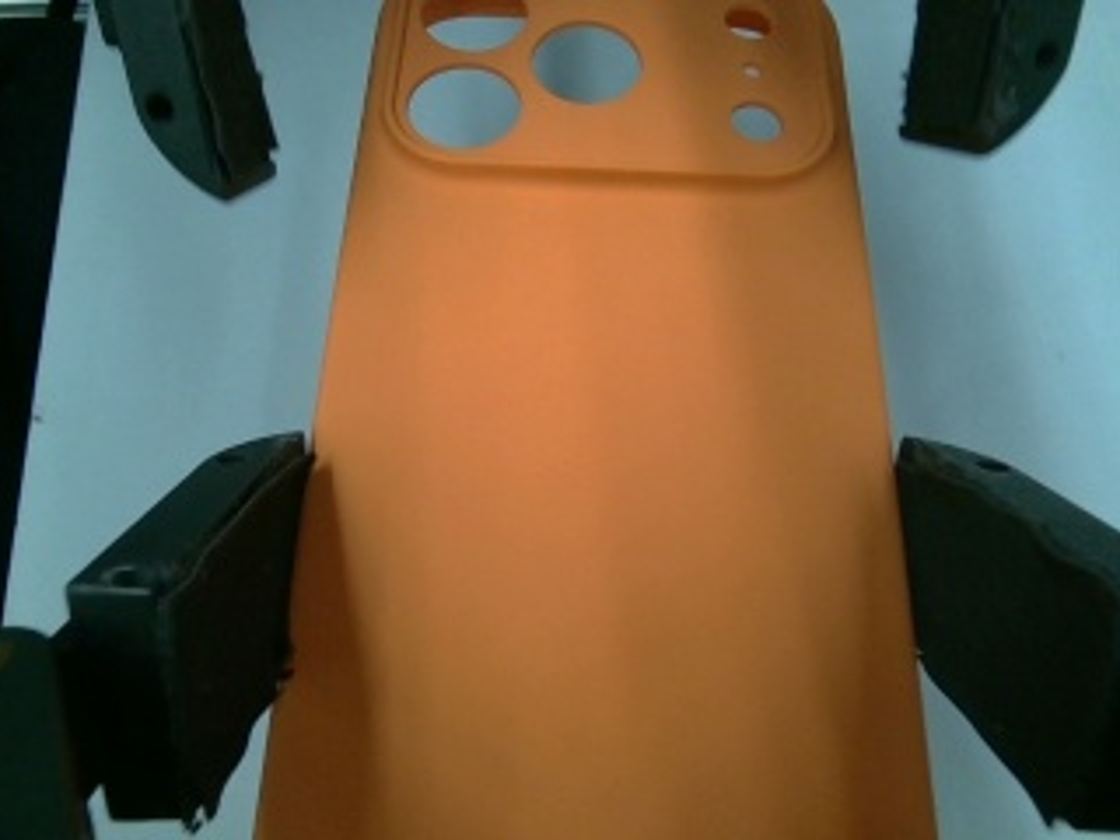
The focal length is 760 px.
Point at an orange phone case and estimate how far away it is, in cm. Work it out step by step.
Pixel: (607, 628)
Edges: (316, 420), (883, 420)
Size in the image = 883 − 316 = 567 px
Actual size ≈ 6.5 cm
Depth = focal length × actual size ÷ size in the image = 760 × 6.5 ÷ 567 = 8.7 cm
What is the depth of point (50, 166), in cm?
27.4
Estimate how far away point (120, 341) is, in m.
0.20
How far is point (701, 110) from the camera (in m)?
0.10
